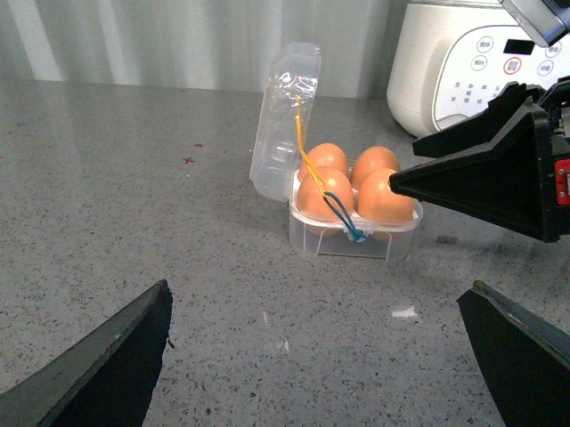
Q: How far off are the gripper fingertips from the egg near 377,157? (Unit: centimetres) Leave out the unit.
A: 21
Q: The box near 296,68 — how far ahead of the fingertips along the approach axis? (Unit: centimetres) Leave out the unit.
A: 15
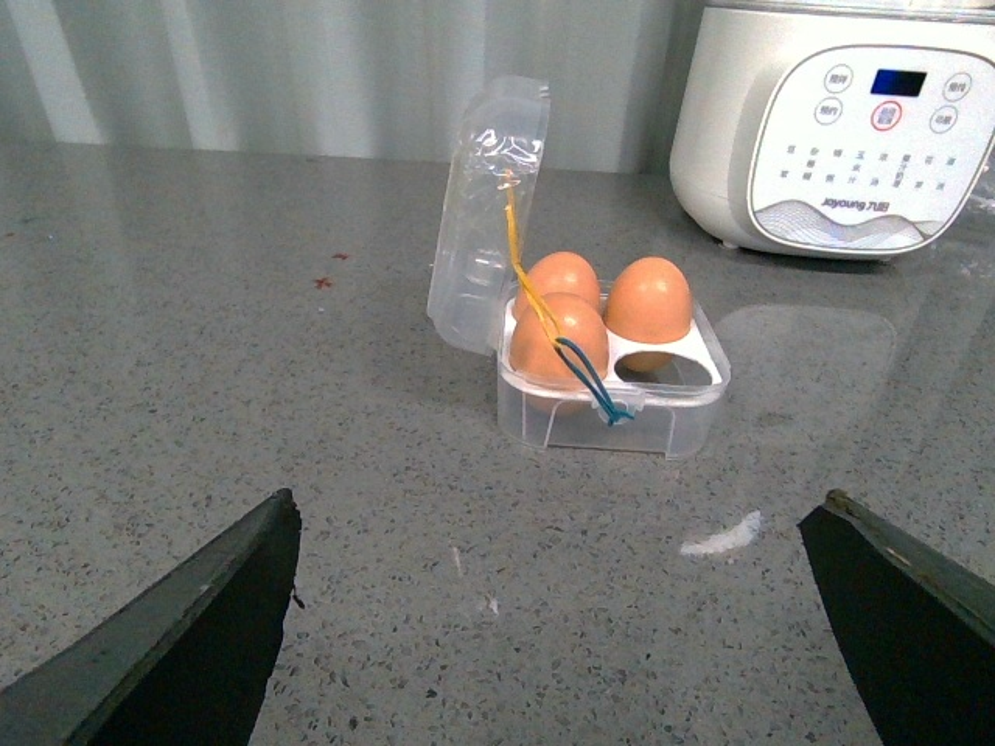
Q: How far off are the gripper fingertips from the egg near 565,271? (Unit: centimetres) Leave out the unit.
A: 20
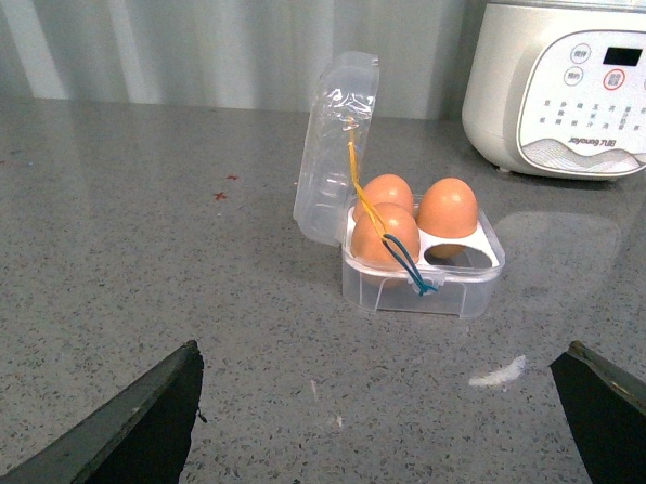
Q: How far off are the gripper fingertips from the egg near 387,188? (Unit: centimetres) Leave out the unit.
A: 20
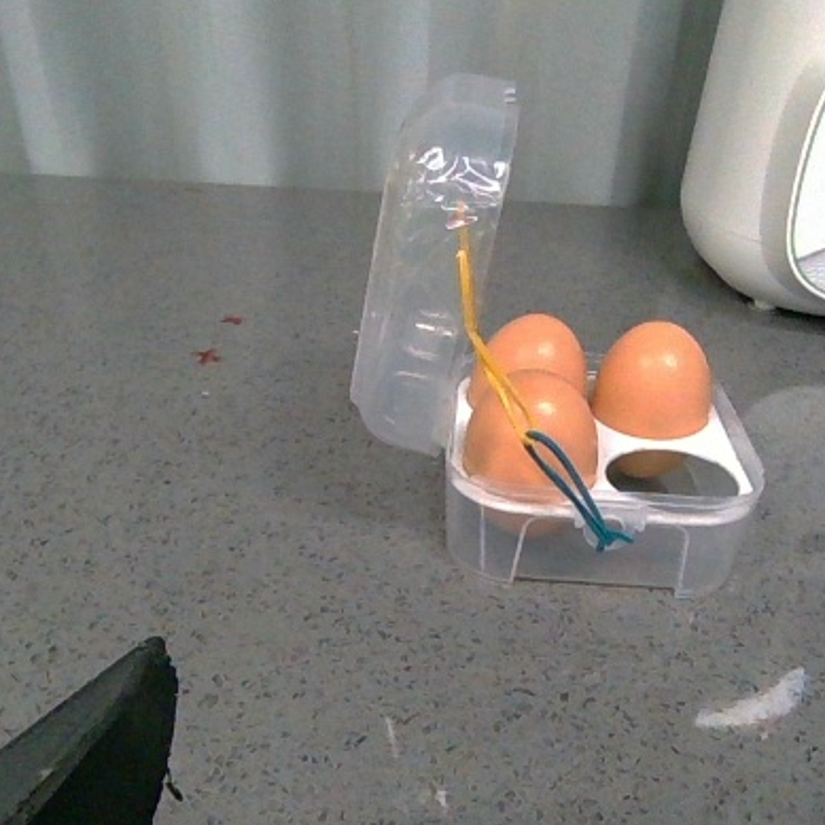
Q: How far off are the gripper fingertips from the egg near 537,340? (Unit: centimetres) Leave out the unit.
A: 20
